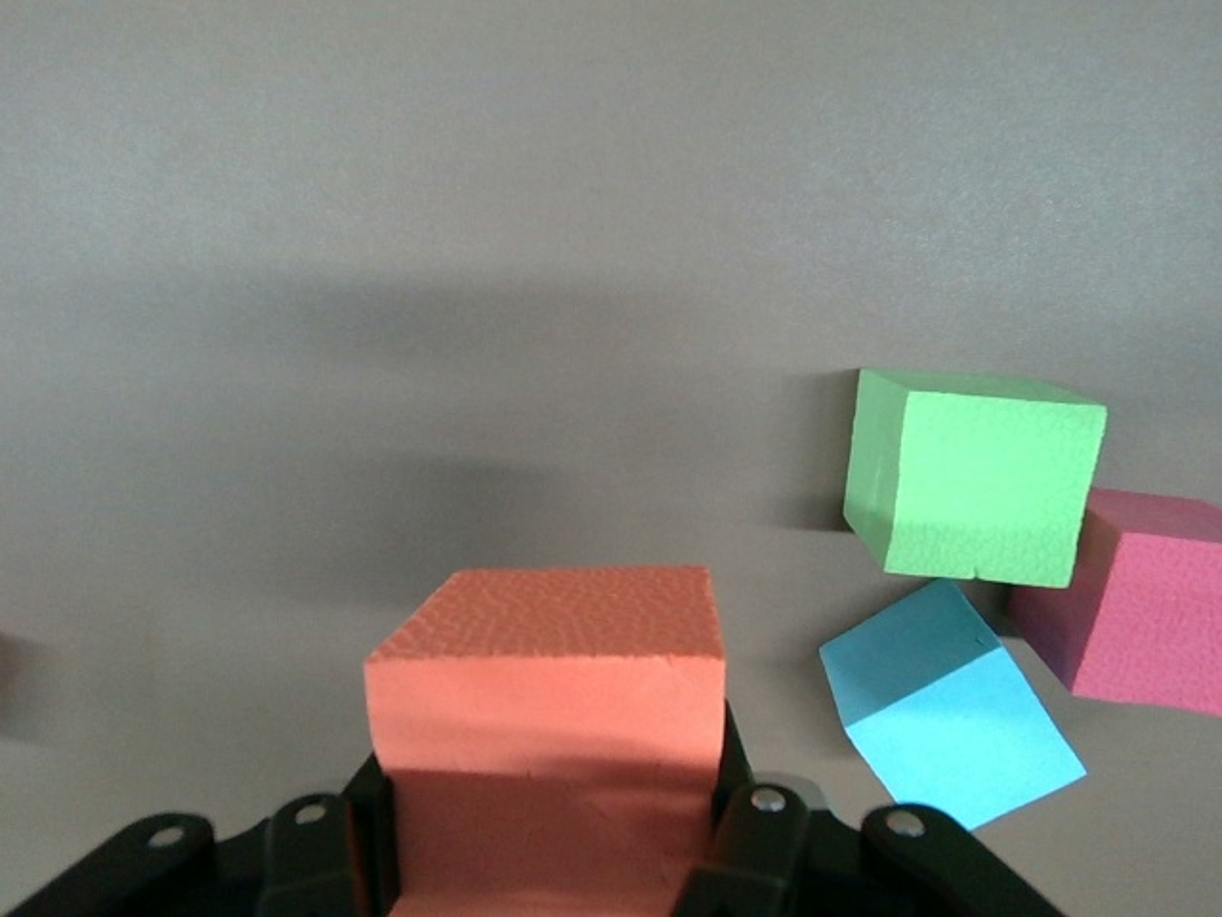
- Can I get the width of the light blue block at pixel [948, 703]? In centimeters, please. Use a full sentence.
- The width across the light blue block at pixel [948, 703] works out to 6.2 centimeters.
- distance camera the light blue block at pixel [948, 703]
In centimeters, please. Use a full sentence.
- The distance between the lens and the light blue block at pixel [948, 703] is 25.2 centimeters.
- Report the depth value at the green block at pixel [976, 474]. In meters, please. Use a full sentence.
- From the lens, the green block at pixel [976, 474] is about 0.229 meters away.
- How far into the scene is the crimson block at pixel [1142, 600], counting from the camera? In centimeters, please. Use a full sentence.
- The z-distance from the camera to the crimson block at pixel [1142, 600] is 23.2 centimeters.
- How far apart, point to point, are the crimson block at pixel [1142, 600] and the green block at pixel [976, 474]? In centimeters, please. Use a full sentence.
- Measured point to point, the crimson block at pixel [1142, 600] and the green block at pixel [976, 474] are 6.8 centimeters apart.
